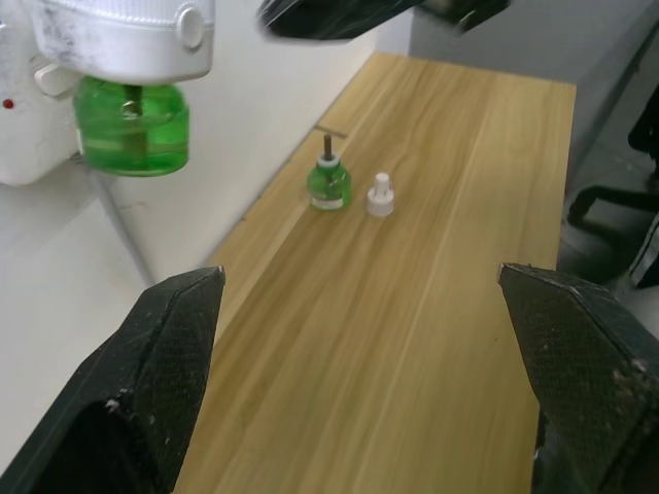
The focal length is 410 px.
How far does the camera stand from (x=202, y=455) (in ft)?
0.915

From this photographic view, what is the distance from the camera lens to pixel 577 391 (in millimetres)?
72

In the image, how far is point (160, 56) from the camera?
0.135m

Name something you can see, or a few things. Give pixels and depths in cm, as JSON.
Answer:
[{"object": "white cap", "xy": [379, 195], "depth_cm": 40.6}]

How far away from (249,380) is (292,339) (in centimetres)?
4.6

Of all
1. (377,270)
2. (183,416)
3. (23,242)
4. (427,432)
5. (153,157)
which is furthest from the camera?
(377,270)

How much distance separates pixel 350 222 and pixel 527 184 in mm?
191

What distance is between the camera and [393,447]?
270 millimetres

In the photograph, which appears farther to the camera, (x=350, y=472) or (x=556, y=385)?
(x=350, y=472)

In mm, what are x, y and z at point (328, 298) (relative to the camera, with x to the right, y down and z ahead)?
(1, 48, 355)

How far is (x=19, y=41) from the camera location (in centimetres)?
16.8

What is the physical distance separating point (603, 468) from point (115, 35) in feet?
0.524

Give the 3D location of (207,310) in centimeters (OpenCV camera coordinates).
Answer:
(-2.6, 1.4, 8.9)

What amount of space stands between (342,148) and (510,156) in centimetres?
19.1

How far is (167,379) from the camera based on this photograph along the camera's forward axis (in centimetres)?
6.7

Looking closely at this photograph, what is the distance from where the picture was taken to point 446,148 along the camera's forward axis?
48.0 cm

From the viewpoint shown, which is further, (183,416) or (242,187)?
(242,187)

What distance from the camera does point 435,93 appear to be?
566mm
